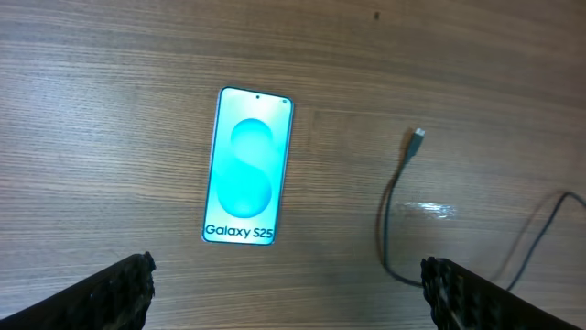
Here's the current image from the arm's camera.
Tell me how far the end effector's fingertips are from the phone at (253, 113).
About 20 centimetres.
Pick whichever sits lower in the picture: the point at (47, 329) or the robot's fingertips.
The point at (47, 329).
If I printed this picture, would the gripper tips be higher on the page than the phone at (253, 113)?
No.
